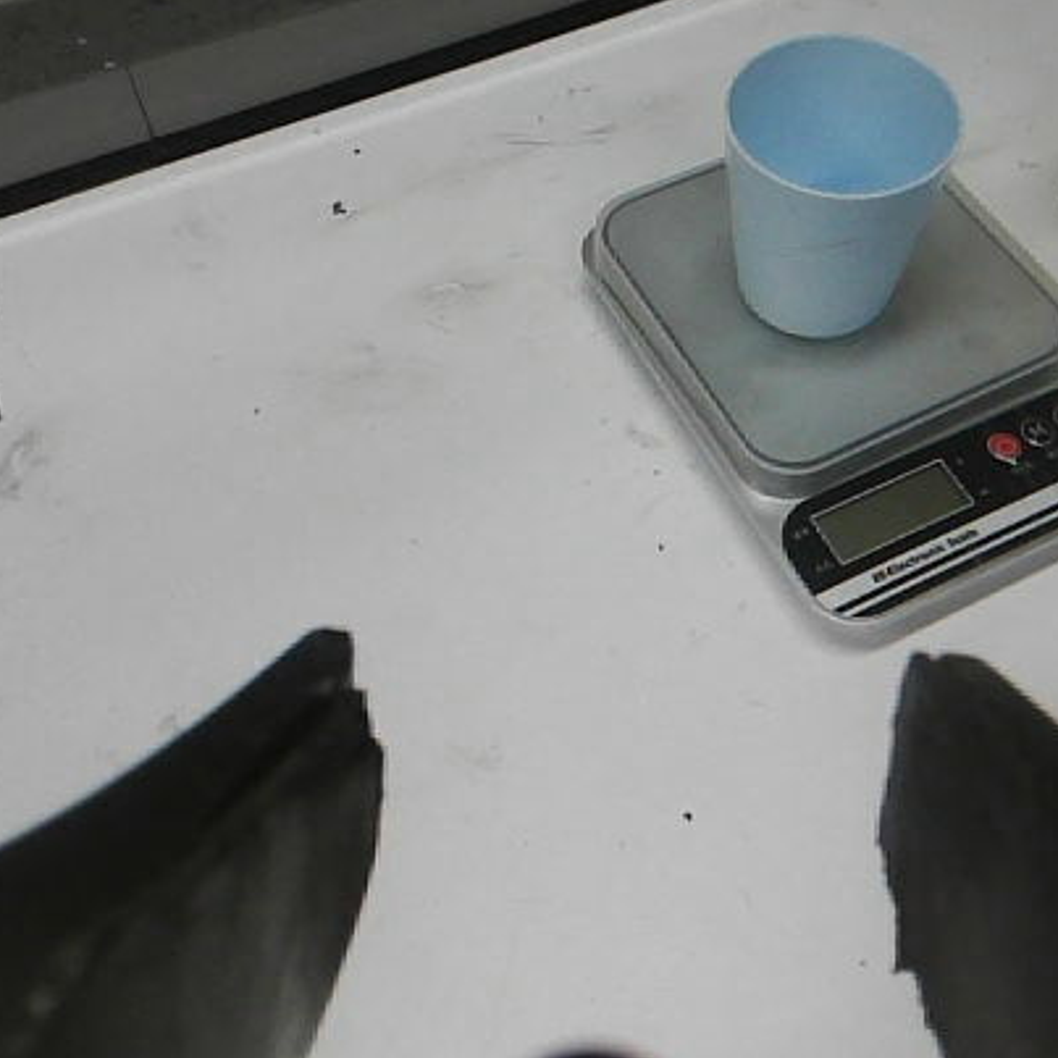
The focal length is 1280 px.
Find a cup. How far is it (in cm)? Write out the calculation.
Position in the image: (844, 124)
Opposite edges: (762, 319), (874, 39)
Size in the image = √((874 - 762)² + (319 - 39)²) = 302 px
Real size ≈ 10.0 cm
Distance = focal length × real size / size in the image = 1280 × 10.0 / 302 = 42.4 cm
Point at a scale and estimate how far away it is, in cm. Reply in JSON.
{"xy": [925, 455], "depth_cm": 45.0}
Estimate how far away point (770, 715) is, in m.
0.417
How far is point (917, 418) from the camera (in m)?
0.445
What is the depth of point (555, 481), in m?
0.469
